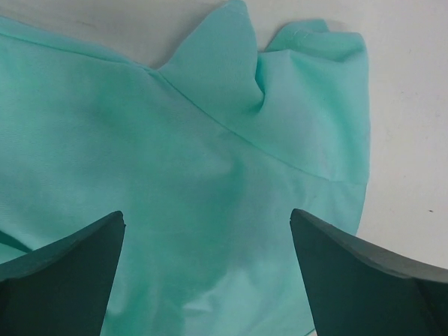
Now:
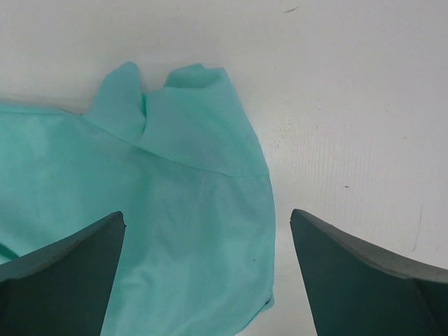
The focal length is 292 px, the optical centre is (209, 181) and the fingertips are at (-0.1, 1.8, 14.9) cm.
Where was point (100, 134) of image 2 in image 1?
[180, 102]
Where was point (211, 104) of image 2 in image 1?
[340, 86]
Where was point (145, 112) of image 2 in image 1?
[263, 85]
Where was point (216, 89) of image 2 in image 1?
[353, 67]
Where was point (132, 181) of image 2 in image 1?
[220, 176]
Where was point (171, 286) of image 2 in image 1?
[239, 313]
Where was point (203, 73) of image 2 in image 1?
[338, 39]
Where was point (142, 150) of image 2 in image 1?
[236, 135]
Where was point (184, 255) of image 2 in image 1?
[264, 279]
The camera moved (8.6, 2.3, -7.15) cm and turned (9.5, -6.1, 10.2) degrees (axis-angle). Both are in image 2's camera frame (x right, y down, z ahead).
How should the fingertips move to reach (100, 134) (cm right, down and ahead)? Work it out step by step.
Same point in image 1: (180, 102)
Lens distortion: small
Without the rotation = (180, 102) rotated by (-9.5, 6.1, -10.2) degrees = (203, 156)
Disparity in x = 203 - 100 = 103 px
Pixels from centre = 203 - 209 = -6 px
Depth = (focal length * move right - pixels from centre * move ahead) / disparity = (292 * 8.6 - (-6) * (-7.15)) / 103 = (2511.2 - 42.9) / 103 = 2468.3 / 103 = 24.0 cm
Right of the camera = (x - centre x) * depth / focal length = (100 - 209) * 24.0 / 292 = -9.0 cm
Down from the camera = (y - centre y) * depth / focal length = (134 - 181) * 24.0 / 292 = -3.9 cm
From the fingertips = (right, down, depth) - fingertips = (-9.0, -3.9, 24.0) - (-0.1, 1.8, 14.9) = (-8.9, -5.7, 9.1) cm
Between the fingers? no
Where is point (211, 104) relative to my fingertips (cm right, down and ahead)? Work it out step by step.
Same point in image 1: (340, 86)
Lens distortion: small
Without the rotation = (340, 86) rotated by (-9.5, 6.1, -10.2) degrees = (357, 109)
Disparity in x = 357 - 211 = 146 px
Pixels from centre = 357 - 209 = 148 px
Depth = (focal length * move right - pixels from centre * move ahead) / disparity = (292 * 8.6 - 148 * (-7.15)) / 146 = (2511.2 - (-1058.2)) / 146 = 3569.4 / 146 = 24.4 cm
Right of the camera = (x - centre x) * depth / focal length = (211 - 209) * 24.4 / 292 = 0.2 cm
Down from the camera = (y - centre y) * depth / focal length = (104 - 181) * 24.4 / 292 = -6.4 cm
From the fingertips = (right, down, depth) - fingertips = (0.2, -6.4, 24.4) - (-0.1, 1.8, 14.9) = (0.3, -8.2, 9.5) cm
Between the fingers? no
